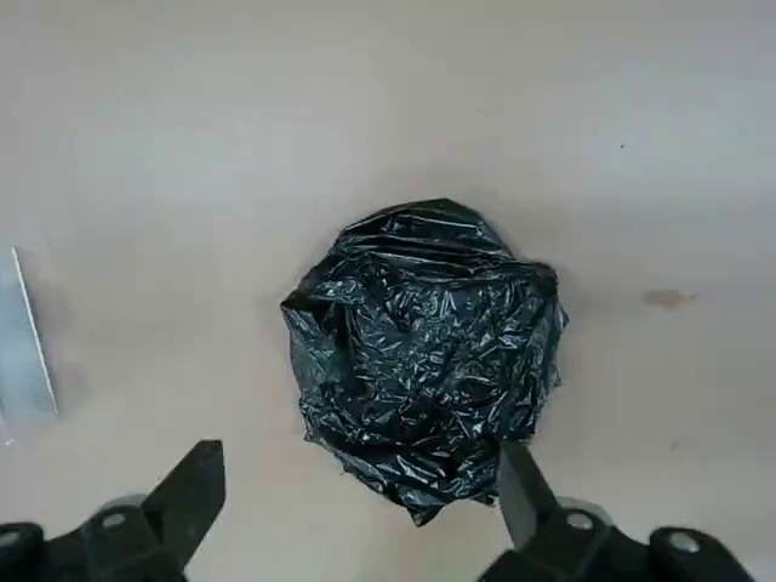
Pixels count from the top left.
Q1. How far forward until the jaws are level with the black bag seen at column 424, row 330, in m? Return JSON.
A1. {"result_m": 0.43}

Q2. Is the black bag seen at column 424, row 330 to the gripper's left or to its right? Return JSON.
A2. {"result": "right"}

